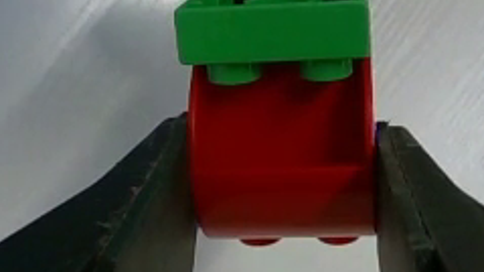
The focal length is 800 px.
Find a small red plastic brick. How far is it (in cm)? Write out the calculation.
Location: (282, 143)
Opposite edges: (281, 63), (281, 236)
Apparent span = 236 − 63 = 173 px
Real span ≈ 3.1 cm
Depth = focal length × real span / apparent span = 800 × 3.1 / 173 = 14.3 cm
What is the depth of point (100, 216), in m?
0.098
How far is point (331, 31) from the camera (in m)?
0.131
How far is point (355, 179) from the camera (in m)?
0.137
